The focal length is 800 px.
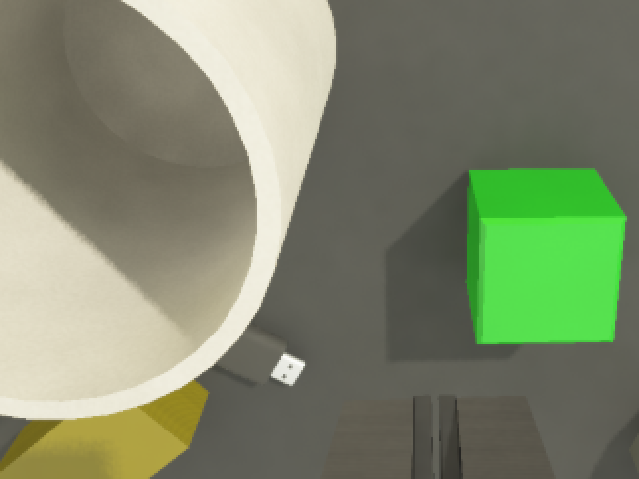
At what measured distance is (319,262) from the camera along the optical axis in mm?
217

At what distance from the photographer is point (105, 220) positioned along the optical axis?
170mm

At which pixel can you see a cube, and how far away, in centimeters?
(543,256), 17.4 centimeters

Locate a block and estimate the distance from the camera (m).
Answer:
(93, 460), 0.221 m

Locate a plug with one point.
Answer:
(260, 357)

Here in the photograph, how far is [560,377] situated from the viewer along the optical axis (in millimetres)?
226

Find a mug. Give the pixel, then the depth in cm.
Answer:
[58, 127], 18.3 cm

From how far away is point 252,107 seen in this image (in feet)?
0.322

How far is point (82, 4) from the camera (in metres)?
0.189
